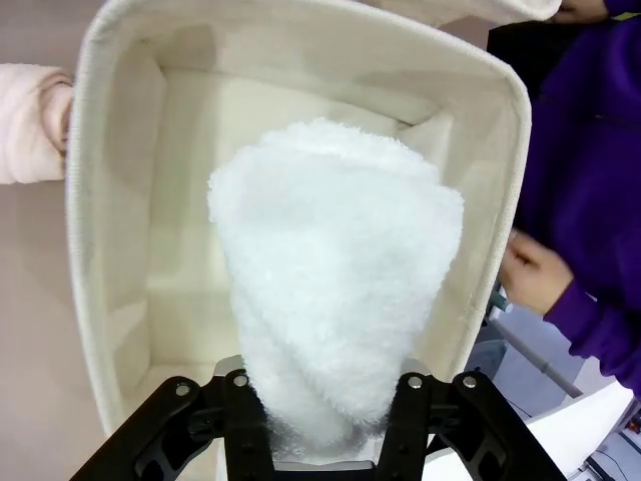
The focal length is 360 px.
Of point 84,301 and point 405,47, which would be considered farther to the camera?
point 405,47

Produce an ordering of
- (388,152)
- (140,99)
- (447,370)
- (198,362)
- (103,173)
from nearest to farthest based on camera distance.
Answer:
1. (388,152)
2. (103,173)
3. (140,99)
4. (447,370)
5. (198,362)

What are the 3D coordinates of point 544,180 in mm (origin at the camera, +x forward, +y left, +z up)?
(391, -278, 84)

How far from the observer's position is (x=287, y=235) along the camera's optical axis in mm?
98

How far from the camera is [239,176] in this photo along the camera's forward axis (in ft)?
0.344

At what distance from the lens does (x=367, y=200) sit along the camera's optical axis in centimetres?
9.9

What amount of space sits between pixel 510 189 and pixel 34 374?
1.362 ft

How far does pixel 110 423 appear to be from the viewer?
15.7cm

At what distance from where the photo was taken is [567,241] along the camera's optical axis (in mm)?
369

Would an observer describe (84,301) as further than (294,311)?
Yes

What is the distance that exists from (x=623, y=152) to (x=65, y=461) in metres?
0.693

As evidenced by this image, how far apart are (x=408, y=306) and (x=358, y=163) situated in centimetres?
4.6

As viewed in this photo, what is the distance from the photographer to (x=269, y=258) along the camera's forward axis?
3.82 inches

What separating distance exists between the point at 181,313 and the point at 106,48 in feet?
0.704

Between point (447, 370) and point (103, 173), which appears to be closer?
point (103, 173)

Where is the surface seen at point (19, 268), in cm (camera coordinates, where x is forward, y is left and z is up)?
(22.2, 24.3, -1.6)

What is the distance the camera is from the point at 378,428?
99 mm

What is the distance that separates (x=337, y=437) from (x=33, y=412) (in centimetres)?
36.2

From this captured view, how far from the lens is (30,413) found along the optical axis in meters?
0.262

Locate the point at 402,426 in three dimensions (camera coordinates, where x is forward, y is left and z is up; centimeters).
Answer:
(8.8, -2.2, -4.8)

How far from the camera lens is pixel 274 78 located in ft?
0.756

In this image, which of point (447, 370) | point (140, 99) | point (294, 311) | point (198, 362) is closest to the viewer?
point (294, 311)

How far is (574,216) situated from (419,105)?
0.254 meters
